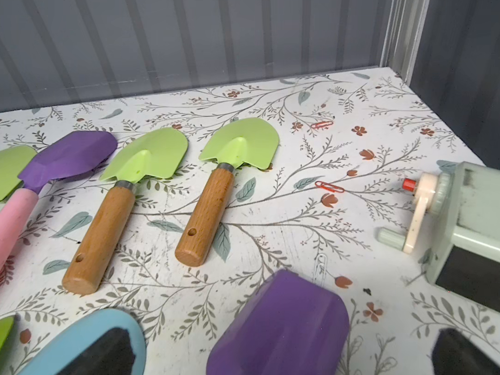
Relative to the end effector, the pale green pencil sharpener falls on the right.
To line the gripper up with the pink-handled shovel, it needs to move 4 mm left.
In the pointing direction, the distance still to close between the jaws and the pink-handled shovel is 44 mm.
